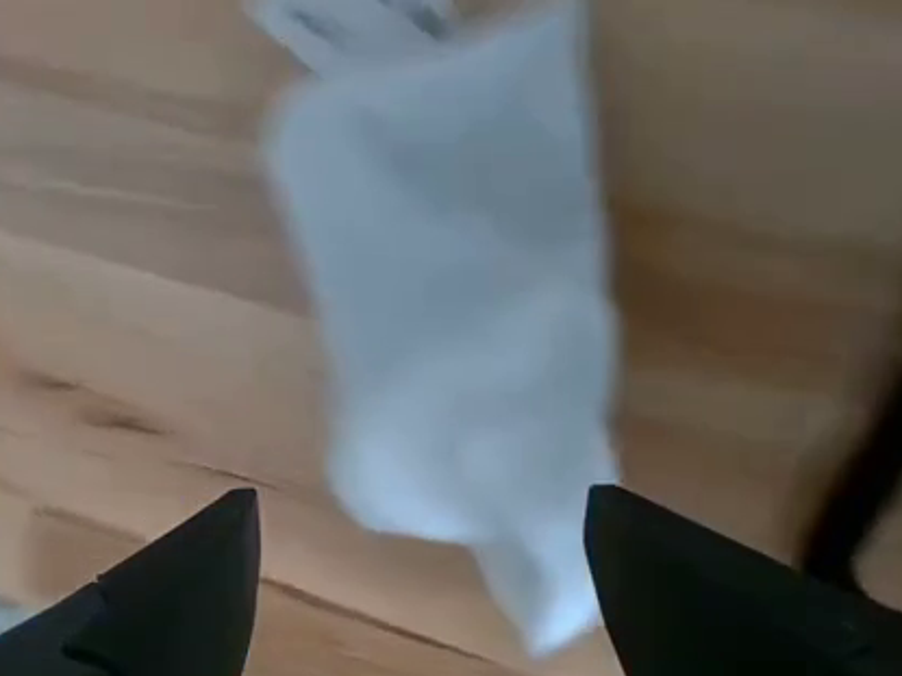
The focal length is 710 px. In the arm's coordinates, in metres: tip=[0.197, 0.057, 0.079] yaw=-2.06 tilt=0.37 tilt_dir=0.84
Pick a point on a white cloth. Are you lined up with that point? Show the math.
White cloth: pixel (453, 307)
Going straight down, the gripper lands at: (517, 381)
Error right in the picture: about -0.018 m
Error up in the picture: about 0.019 m
Picture right, in the arm's axes = (cos(yaw), sin(yaw)) = (cos(-2.06), sin(-2.06)) = (-0.470, -0.883)
Picture up, in the arm's axes = (-sin(yaw), cos(yaw)) = (0.883, -0.470)
Move = error right * picture right + error up * picture up = -0.018 * (-0.470, -0.883) + 0.019 * (0.883, -0.470) = (0.025, 0.007) m
New position = tip + move = (0.197, 0.057) + (0.025, 0.007) = (0.222, 0.064) m
Length of the move = sqrt(0.025^2 + 0.007^2) = 0.026 m
Lined up (within 0.02 m)? 0.026 >= 0.02, so no
